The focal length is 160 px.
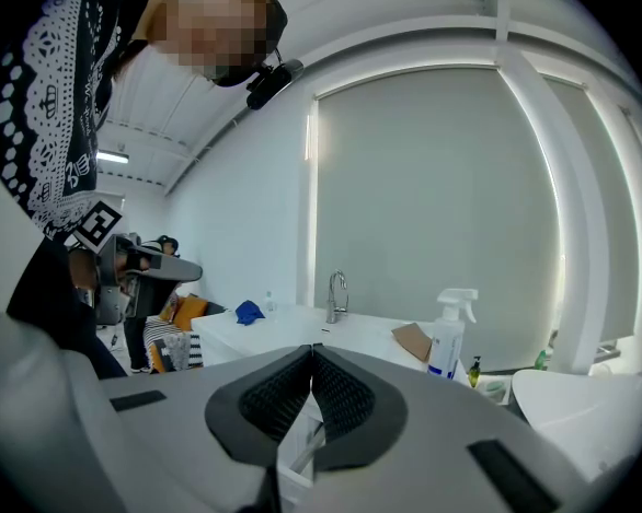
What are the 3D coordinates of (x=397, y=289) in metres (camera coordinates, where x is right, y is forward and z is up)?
(0.408, 0.824, -0.173)

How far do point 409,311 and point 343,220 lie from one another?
64.1 centimetres

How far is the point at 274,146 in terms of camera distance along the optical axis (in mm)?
1124

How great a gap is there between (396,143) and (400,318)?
1.021 metres

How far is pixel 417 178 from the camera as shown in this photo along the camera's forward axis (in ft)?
2.604

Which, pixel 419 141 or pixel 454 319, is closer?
pixel 454 319

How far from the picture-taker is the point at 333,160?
1.049 metres

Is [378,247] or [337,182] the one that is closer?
[378,247]

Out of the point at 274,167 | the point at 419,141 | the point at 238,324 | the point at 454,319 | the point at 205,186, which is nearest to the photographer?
the point at 454,319

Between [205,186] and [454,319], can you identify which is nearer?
[454,319]

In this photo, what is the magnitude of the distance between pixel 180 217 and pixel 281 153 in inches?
88.28

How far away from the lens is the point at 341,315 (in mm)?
750

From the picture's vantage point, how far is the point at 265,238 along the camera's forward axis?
1086mm

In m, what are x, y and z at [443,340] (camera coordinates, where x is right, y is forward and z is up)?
(0.232, 0.247, -0.156)

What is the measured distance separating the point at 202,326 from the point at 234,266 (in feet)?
2.450

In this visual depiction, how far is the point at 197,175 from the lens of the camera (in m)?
1.865

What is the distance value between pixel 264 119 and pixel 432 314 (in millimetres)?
1971

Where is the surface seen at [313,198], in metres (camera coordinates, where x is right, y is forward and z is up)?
(-0.047, 1.091, 0.399)

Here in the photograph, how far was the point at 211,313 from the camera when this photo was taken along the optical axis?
1.296 meters

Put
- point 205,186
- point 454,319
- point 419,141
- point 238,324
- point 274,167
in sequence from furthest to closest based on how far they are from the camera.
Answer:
point 205,186 → point 274,167 → point 419,141 → point 238,324 → point 454,319

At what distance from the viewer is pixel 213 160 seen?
65.05 inches

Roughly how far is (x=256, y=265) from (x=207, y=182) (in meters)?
1.460

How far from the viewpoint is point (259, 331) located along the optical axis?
635 millimetres
